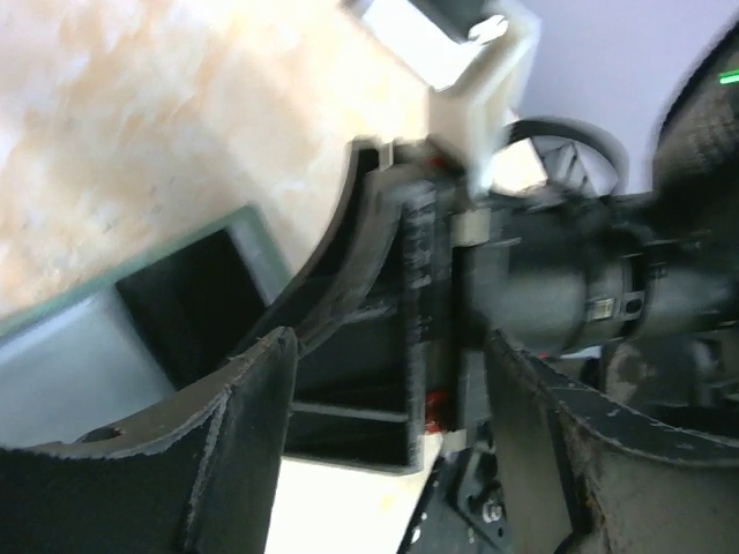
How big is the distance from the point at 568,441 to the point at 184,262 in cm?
17.8

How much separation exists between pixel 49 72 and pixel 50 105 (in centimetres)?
1.3

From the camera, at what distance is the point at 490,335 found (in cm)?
14.0

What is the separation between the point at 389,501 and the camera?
27.7 centimetres

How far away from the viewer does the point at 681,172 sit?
0.459 feet

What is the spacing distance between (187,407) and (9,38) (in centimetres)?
17.3

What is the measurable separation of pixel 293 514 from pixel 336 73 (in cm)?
24.4

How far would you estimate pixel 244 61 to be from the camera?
253mm

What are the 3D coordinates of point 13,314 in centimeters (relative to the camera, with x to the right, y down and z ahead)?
(-11.9, 1.3, 16.9)

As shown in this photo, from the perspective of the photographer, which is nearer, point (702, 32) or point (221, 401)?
point (221, 401)

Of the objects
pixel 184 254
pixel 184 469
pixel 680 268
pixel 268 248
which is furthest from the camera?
pixel 268 248

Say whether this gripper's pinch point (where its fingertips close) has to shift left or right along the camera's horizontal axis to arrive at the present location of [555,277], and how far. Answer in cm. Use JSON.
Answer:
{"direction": "right", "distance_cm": 5.4}

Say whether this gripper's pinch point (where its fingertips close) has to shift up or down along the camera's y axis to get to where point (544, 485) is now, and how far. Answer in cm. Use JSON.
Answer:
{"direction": "down", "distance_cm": 1.9}

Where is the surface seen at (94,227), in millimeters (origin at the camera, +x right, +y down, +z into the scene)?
(-104, -18, 191)

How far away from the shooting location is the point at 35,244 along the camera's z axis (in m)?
0.177

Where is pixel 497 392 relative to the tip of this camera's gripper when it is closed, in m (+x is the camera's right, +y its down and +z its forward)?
(0.028, 0.011, -0.018)

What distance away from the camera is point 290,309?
18.2 centimetres

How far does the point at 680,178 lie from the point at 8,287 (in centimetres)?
21.6

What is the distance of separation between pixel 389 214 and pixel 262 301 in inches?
5.05

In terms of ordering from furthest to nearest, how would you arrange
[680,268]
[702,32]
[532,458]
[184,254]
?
[702,32] → [184,254] → [680,268] → [532,458]

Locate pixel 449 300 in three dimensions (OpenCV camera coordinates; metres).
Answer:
(0.023, 0.007, 0.143)

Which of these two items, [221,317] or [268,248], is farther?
[268,248]

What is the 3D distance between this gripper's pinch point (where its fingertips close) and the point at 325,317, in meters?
0.020

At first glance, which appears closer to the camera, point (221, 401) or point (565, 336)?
point (221, 401)

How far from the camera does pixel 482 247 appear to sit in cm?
13.5

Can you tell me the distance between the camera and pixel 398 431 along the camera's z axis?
167 millimetres

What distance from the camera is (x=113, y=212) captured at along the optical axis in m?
0.198
